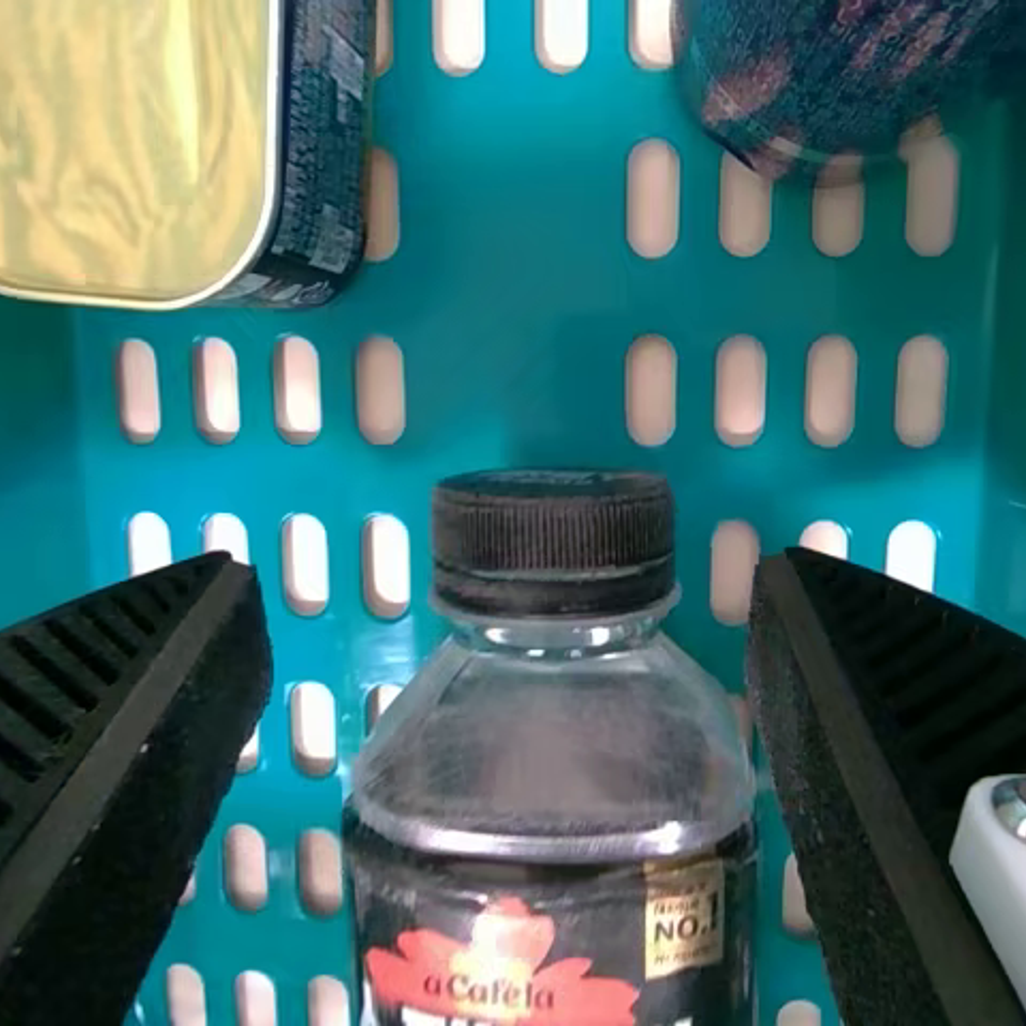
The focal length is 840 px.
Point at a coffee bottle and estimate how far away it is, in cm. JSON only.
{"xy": [554, 749], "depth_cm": 11.9}
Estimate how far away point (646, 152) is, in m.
0.163
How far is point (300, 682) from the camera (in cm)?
18.6
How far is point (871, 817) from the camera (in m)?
0.074
